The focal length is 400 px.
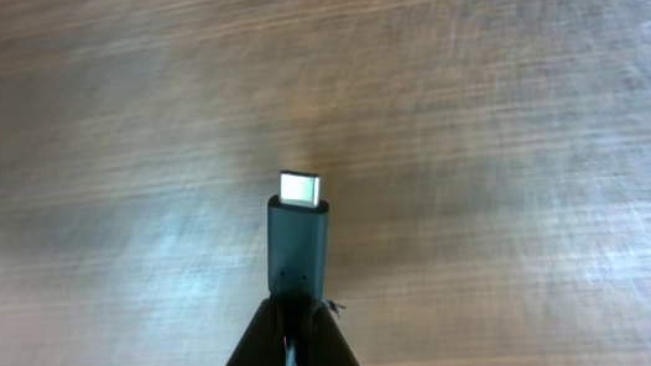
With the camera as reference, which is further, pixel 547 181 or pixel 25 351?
pixel 25 351

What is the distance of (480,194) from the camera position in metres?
0.091

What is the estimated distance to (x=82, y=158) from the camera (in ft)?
0.292

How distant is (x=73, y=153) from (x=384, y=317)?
0.285 ft

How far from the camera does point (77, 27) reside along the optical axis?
0.250 ft

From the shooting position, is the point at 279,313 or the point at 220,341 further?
the point at 220,341

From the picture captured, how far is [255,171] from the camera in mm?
90

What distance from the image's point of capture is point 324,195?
0.301 ft

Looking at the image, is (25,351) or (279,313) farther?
(25,351)

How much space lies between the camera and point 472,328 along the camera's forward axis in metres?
0.108

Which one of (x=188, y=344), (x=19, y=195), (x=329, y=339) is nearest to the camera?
(x=329, y=339)

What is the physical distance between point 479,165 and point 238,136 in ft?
0.171

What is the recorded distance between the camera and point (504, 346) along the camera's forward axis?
11.1cm

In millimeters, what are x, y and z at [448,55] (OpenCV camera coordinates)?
(23, -25, 78)

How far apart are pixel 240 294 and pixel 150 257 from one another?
2.5 cm

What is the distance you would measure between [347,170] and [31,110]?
72 mm

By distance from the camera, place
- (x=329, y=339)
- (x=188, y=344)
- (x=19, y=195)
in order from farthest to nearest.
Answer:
1. (x=188, y=344)
2. (x=19, y=195)
3. (x=329, y=339)

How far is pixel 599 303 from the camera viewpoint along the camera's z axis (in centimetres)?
10.4

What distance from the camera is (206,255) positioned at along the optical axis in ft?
0.328

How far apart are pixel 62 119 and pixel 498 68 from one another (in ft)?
0.303

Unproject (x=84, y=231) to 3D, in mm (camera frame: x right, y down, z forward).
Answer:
(-61, 13, 98)

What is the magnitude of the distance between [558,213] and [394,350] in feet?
0.180

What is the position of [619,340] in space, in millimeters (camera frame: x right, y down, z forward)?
(74, 40, 109)
